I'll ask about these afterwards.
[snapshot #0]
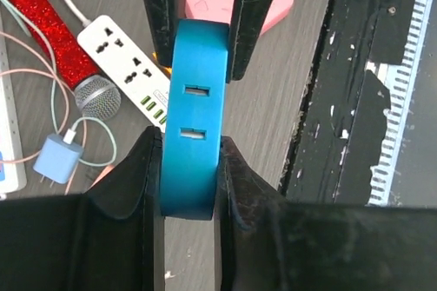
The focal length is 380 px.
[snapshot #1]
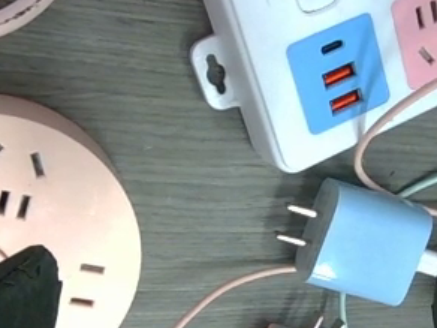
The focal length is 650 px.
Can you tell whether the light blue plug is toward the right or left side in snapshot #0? left
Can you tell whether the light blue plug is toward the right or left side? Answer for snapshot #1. right
